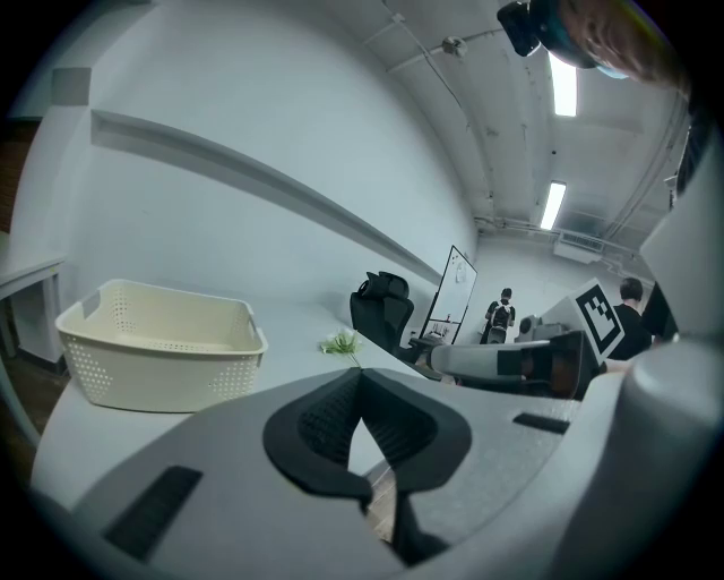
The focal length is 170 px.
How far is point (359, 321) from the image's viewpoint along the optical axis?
1.01m

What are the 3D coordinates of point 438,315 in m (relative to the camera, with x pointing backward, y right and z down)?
(-1.912, 0.900, 0.335)

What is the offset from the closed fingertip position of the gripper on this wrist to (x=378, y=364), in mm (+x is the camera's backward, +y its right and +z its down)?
(-536, 56, 254)

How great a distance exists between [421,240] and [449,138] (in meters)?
1.50

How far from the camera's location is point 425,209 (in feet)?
6.17

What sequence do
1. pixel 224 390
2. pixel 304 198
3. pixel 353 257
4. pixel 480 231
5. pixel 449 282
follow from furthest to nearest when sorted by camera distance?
1. pixel 480 231
2. pixel 449 282
3. pixel 353 257
4. pixel 304 198
5. pixel 224 390

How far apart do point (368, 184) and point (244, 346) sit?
1.36 metres

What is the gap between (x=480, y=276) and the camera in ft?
11.91

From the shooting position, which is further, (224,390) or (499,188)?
(499,188)

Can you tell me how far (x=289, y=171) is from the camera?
0.85 meters

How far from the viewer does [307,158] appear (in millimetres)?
886

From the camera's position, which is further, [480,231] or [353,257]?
[480,231]

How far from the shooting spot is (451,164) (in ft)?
6.92

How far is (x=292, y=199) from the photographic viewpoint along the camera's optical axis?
3.413ft

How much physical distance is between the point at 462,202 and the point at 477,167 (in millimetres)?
735

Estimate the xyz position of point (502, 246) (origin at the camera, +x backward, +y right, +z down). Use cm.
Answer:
(-337.6, 337.9, -98.6)

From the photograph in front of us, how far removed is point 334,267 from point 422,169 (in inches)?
59.84

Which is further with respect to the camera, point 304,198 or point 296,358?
point 304,198

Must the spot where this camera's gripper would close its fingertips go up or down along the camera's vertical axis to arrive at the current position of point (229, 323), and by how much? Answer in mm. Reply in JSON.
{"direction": "down", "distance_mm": 46}

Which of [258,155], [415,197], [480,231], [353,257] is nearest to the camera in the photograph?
[258,155]

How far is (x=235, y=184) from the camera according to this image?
0.78 m

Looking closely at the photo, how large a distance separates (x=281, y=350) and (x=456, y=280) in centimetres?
212.2

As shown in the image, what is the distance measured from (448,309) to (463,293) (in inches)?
18.30

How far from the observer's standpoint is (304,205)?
111.0cm

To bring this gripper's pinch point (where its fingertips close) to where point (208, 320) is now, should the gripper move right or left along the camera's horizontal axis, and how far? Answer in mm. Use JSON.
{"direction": "left", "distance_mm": 418}

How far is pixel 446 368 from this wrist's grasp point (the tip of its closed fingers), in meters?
0.07

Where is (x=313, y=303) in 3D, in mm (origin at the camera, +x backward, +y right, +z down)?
(-1256, -366, 119)
